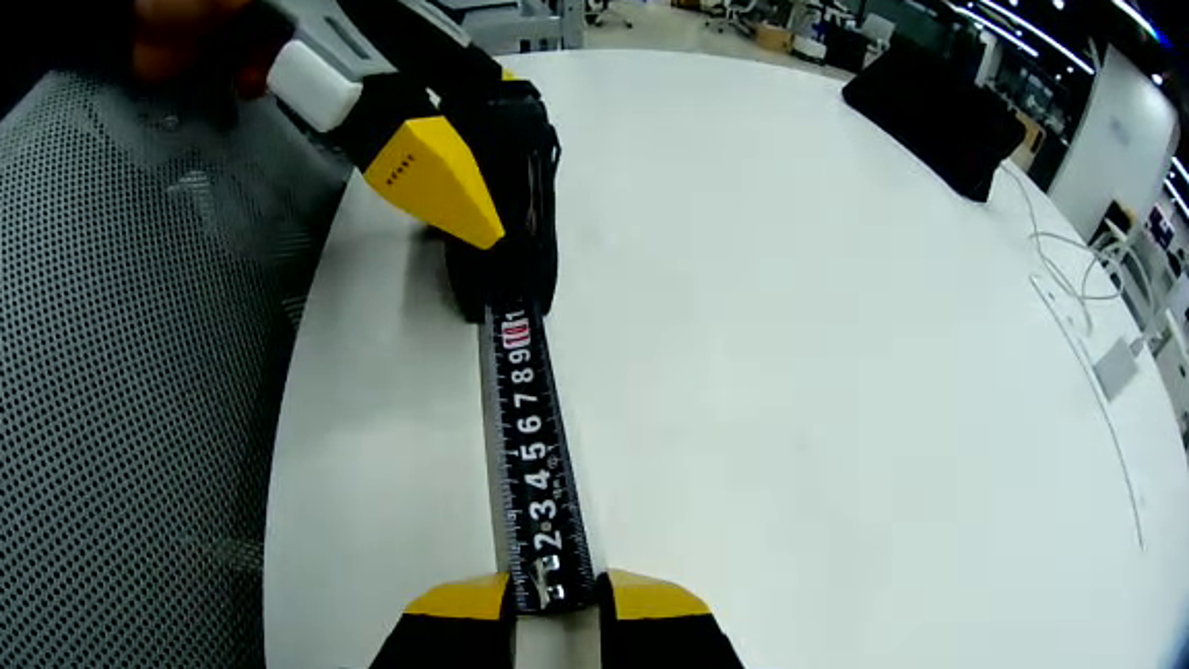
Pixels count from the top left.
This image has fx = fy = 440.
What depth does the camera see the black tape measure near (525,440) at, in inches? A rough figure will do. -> 6 in
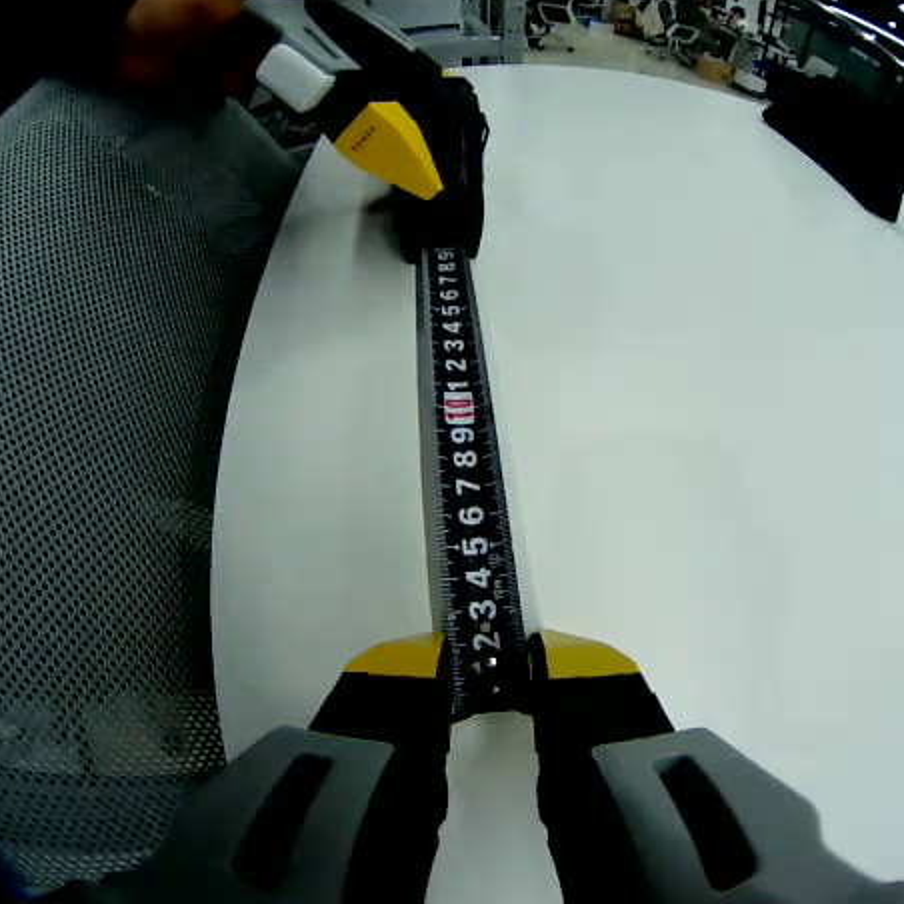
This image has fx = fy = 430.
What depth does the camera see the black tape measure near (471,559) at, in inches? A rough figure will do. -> 5 in
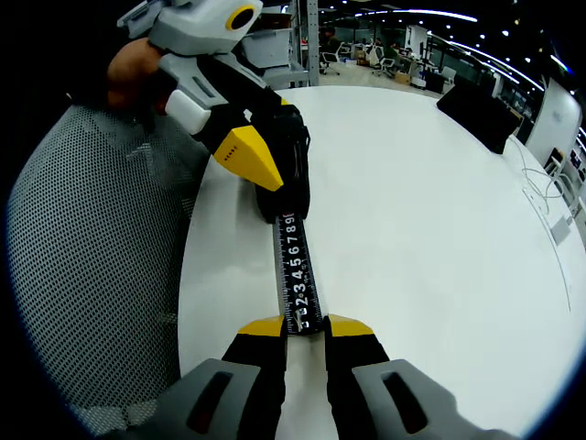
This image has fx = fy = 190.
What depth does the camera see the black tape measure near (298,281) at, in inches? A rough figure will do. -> 5 in
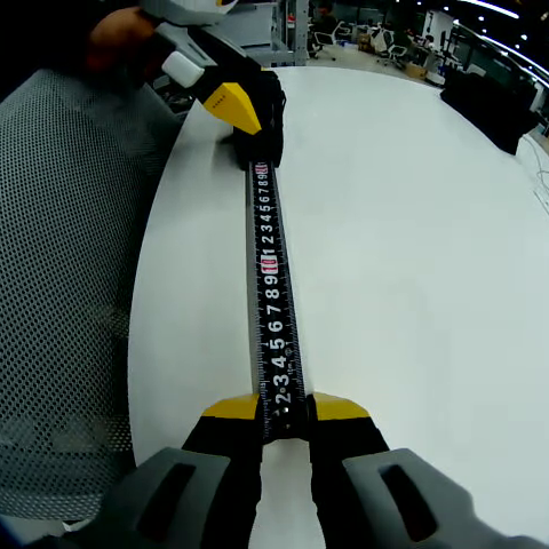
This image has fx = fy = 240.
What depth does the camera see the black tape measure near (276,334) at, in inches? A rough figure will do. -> 5 in
